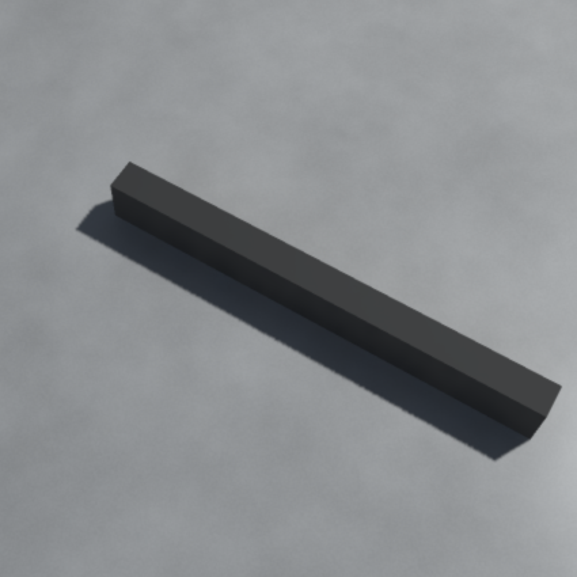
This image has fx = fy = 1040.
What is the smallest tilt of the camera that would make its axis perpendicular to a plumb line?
61°.
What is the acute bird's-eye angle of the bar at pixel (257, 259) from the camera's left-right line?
30°.
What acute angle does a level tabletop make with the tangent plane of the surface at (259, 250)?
0°.
